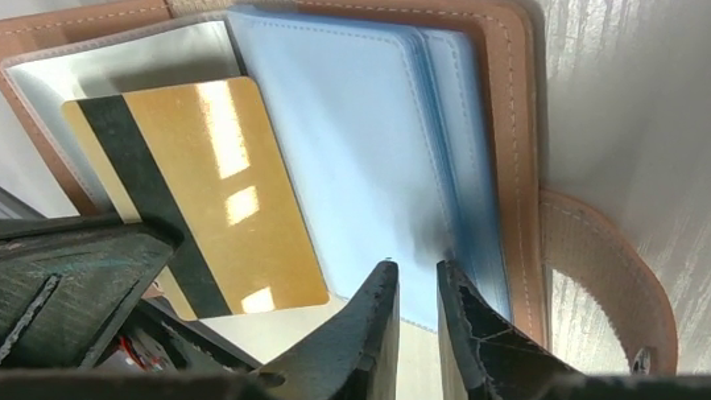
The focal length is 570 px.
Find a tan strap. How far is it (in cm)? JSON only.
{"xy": [587, 248], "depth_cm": 12.1}
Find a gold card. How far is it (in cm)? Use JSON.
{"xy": [180, 145], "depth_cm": 15.4}
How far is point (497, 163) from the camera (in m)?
0.118
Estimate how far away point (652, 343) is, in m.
0.120
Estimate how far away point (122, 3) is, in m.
0.149
